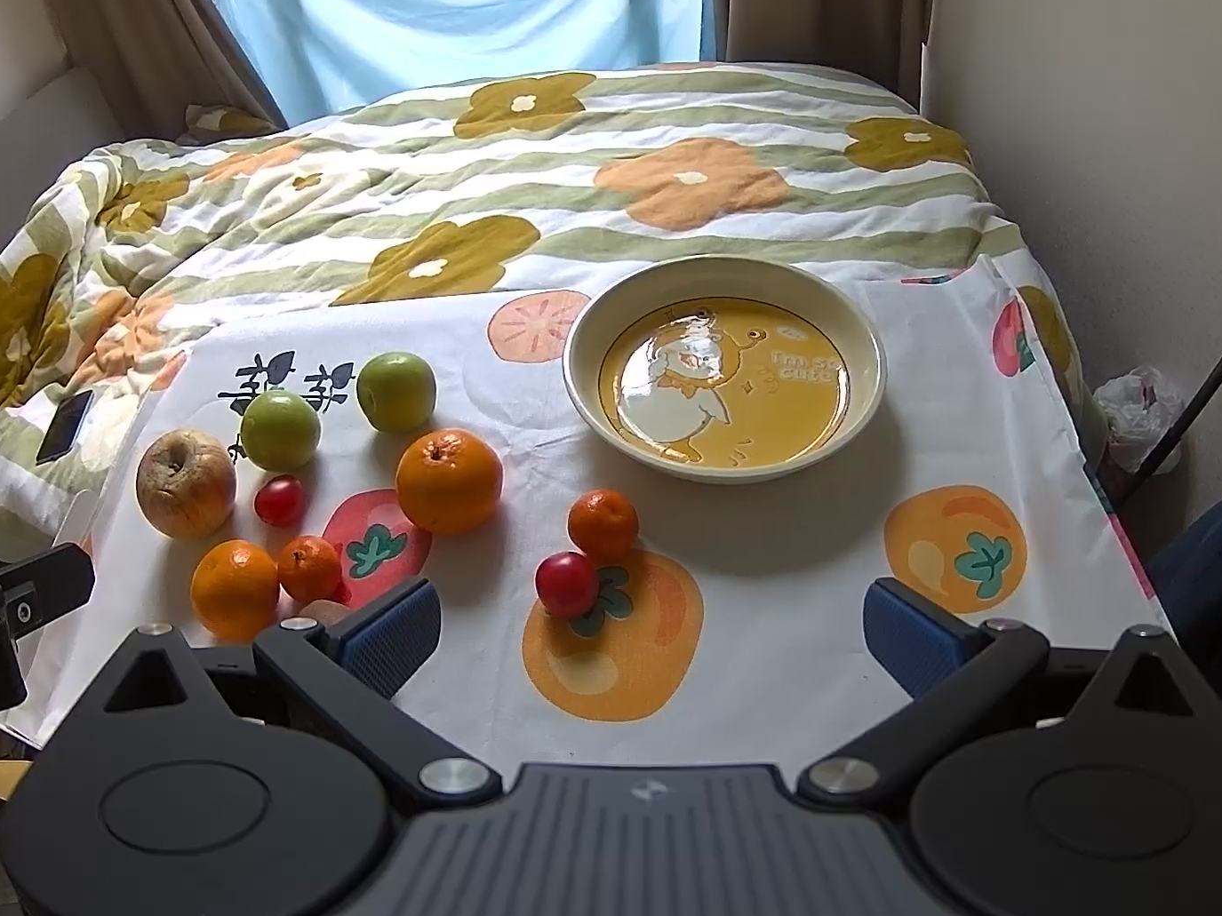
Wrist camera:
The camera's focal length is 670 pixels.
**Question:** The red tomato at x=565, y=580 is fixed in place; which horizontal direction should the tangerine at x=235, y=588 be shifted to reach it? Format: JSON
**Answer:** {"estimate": "right"}

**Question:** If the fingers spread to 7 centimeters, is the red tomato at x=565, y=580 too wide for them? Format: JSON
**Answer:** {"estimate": false}

